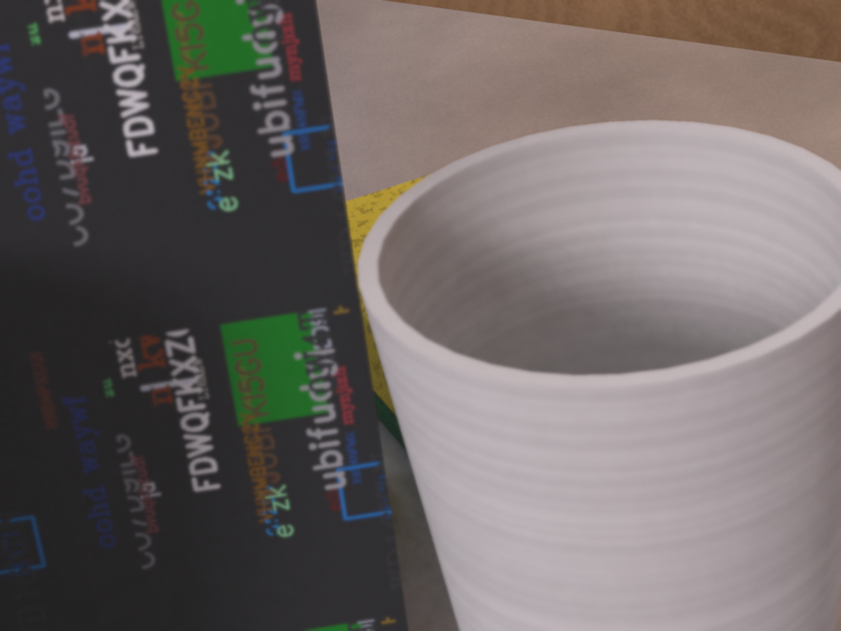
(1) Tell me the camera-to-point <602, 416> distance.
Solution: 14.5in
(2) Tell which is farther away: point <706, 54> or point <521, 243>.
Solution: Point <706, 54>
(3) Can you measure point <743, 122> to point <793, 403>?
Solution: 10.5in
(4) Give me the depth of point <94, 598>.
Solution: 17.6in
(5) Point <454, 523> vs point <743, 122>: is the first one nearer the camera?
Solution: Yes
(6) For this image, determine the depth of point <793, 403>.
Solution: 14.8in
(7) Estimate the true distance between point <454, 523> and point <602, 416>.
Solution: 1.6in
